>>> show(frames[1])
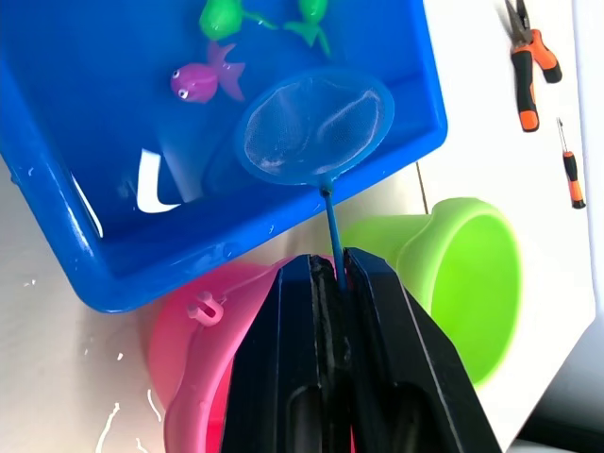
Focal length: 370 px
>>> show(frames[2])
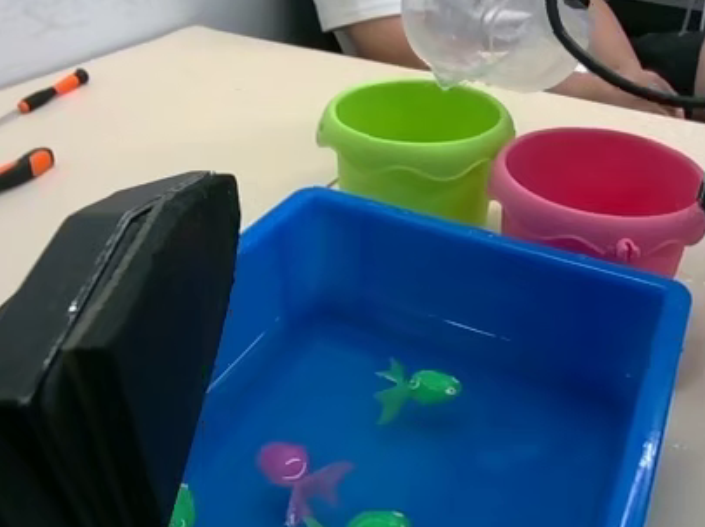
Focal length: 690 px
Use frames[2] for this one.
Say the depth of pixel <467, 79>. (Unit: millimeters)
It's roughly 403mm from the lens.
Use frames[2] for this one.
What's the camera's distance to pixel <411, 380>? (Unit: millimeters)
Estimated at 320mm.
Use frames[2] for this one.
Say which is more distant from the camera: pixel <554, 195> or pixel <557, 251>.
Pixel <554, 195>.
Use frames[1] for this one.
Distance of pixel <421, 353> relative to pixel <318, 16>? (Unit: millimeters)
approx 208mm
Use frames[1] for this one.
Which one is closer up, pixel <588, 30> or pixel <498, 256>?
pixel <498, 256>
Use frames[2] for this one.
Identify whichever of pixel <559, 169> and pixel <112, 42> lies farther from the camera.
It's pixel <112, 42>.
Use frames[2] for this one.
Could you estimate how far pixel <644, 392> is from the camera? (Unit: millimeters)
228mm, roughly.
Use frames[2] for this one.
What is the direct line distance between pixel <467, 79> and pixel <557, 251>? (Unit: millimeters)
Around 155mm.
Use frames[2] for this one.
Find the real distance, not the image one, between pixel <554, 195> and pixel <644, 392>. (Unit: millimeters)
~174mm
